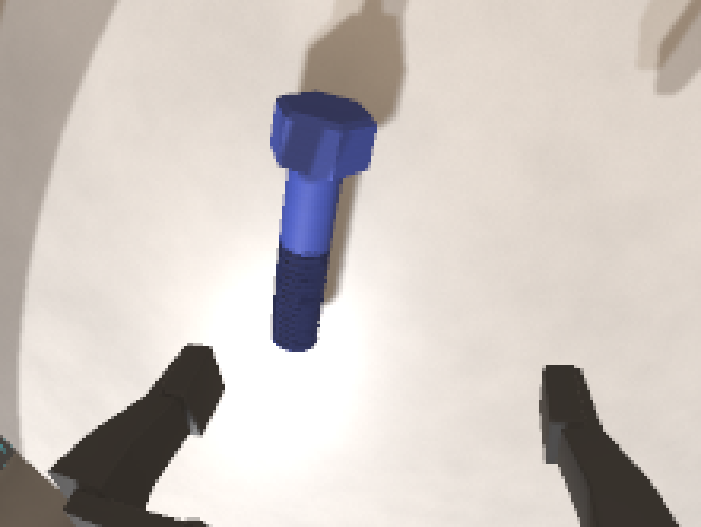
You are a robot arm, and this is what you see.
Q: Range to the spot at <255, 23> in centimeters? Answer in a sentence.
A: I'd estimate 14.7 cm.
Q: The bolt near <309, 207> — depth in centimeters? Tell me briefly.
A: Estimated at 15.0 cm.
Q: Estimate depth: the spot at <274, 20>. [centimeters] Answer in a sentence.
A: That's 14.5 cm.
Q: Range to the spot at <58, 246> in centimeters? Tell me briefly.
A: About 20.8 cm.
